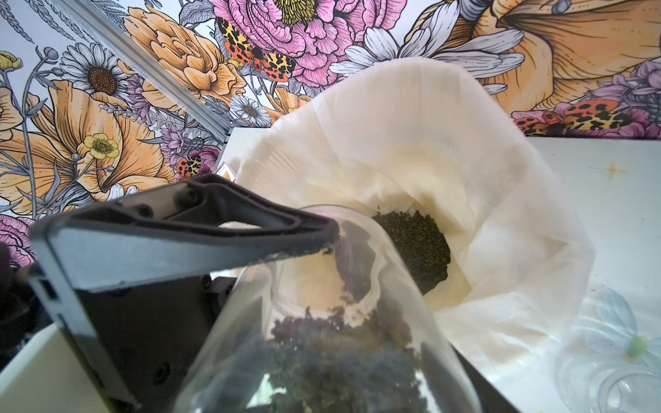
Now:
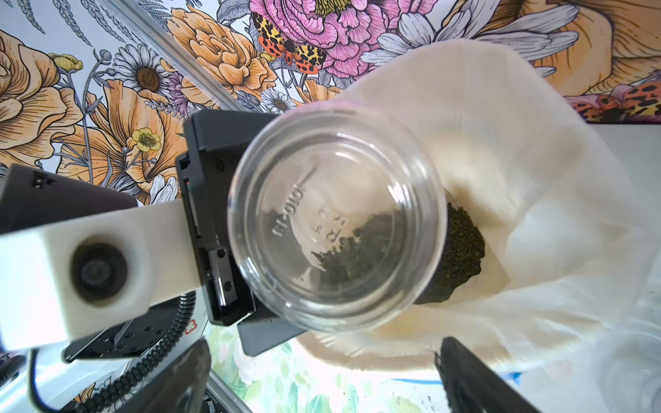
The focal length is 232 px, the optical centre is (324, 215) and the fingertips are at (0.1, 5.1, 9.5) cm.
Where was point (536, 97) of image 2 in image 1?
[486, 116]
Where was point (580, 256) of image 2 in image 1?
[529, 267]
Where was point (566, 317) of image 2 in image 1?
[518, 329]
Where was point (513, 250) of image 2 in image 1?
[473, 258]
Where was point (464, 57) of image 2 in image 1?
[421, 75]
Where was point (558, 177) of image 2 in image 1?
[508, 192]
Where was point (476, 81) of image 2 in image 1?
[434, 98]
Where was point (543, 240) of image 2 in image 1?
[498, 251]
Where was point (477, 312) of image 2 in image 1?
[442, 324]
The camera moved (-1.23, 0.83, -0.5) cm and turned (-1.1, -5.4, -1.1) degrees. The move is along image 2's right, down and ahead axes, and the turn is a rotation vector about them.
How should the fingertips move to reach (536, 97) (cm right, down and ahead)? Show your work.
Match in image 1: (486, 116)
Lens distortion: small, but non-square pixels can throw off triangulation
Estimated depth ≈ 16.7 cm
Right of the camera ≈ 15.3 cm
Down from the camera ≈ -8.0 cm
From the fingertips = (right, down, depth) - fingertips = (15.3, -8.0, 16.7) - (0.1, 5.1, 9.5) = (15.2, -13.1, 7.2) cm
Between the fingers? no
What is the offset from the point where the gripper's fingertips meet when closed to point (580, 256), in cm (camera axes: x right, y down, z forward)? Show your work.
Match in image 1: (529, 267)
Lens distortion: small, but non-square pixels can throw off triangulation
Estimated depth ≈ 13.8 cm
Right of the camera ≈ 15.3 cm
Down from the camera ≈ 2.3 cm
From the fingertips = (right, down, depth) - fingertips = (15.3, 2.3, 13.8) - (0.1, 5.1, 9.5) = (15.2, -2.8, 4.3) cm
Between the fingers? no
